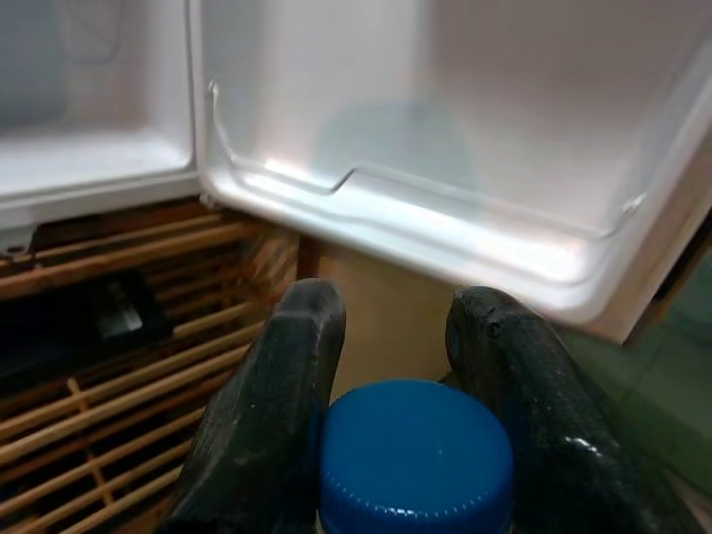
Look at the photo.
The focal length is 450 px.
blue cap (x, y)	(414, 452)
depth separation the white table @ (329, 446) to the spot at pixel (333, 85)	white table not visible
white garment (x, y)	white garment not found
